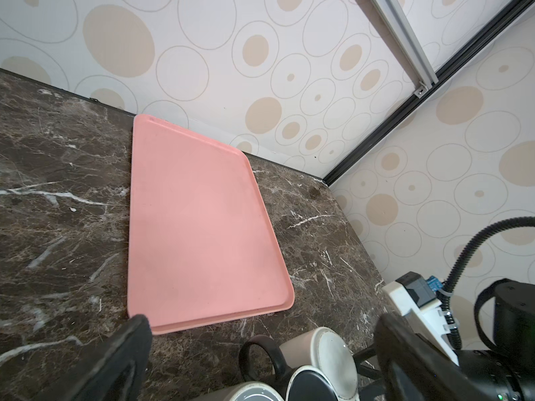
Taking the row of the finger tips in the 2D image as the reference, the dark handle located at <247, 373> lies below it.
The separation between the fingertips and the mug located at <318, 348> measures 232 mm.
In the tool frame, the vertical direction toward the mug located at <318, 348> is down.
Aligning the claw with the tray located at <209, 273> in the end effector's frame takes 75 mm to the left and 155 mm down.
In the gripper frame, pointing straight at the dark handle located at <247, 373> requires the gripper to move down.
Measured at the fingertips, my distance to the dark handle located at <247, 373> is 246 mm.
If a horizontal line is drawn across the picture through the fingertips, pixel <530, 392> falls below it.
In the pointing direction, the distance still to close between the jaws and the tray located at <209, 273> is 195 mm.
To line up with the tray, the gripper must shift left.
